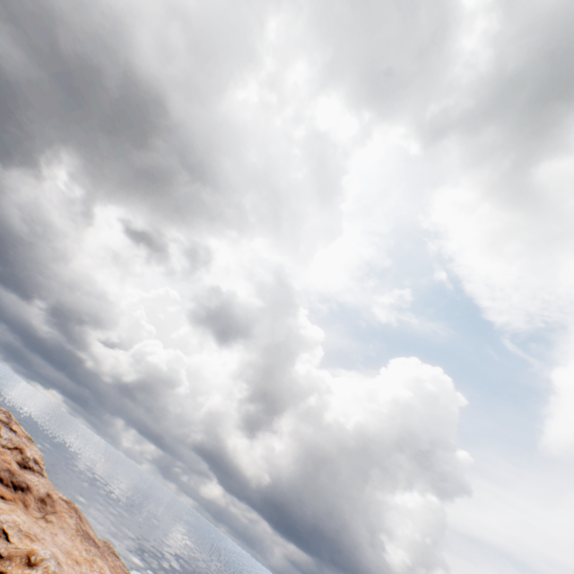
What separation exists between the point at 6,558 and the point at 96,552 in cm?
1733

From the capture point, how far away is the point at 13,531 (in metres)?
29.6

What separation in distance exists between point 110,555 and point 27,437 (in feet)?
78.7

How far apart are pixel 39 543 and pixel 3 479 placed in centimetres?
879

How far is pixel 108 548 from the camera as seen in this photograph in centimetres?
4256

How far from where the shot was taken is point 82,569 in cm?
3300

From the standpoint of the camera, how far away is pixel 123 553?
76.9 m

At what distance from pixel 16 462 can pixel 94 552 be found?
1772cm

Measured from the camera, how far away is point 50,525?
35.5 meters

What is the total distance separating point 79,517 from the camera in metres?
40.5

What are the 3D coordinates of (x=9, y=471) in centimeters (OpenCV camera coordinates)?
(-3373, 2240, 3488)

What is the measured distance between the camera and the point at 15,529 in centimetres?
2989

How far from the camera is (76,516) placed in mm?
40281

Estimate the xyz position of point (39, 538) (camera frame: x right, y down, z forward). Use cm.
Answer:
(-2699, 2738, 3123)

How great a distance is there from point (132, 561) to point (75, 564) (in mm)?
62713

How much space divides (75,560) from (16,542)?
784cm

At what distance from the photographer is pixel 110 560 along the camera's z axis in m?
40.3

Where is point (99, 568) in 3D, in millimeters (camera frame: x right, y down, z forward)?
(-23426, 35054, 35781)
